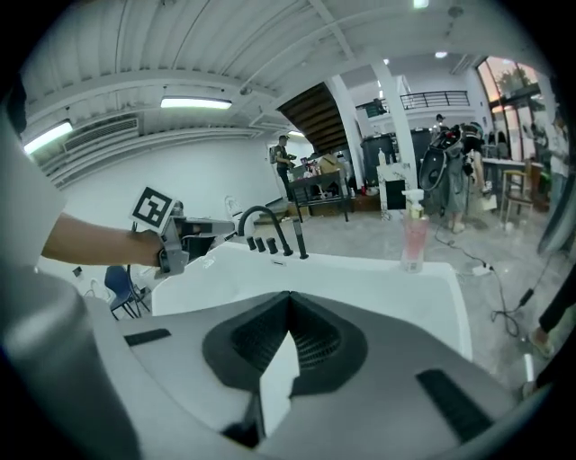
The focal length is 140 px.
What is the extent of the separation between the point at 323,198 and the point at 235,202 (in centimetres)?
210.4

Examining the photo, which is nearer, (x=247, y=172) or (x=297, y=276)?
(x=297, y=276)

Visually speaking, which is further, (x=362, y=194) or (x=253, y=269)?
(x=362, y=194)

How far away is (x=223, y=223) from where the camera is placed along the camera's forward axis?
0.249 m

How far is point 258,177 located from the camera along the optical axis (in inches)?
154.06

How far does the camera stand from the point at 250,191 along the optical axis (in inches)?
145.40

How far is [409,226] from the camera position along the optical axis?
306 millimetres

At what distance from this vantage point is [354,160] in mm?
2269

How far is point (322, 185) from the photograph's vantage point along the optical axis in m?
2.495

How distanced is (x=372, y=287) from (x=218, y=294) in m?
1.097

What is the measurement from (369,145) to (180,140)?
146.85 inches

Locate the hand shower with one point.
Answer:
(300, 240)

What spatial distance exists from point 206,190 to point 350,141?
3170mm

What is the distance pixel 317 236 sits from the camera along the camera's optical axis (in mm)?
2032

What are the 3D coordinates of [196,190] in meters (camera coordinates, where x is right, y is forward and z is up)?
(-2.048, 2.554, 0.834)

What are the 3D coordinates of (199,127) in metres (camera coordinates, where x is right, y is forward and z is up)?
(-2.171, 2.414, 2.409)

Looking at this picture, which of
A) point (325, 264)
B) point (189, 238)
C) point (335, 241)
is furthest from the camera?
point (335, 241)

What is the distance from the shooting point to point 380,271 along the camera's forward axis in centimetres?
40.7
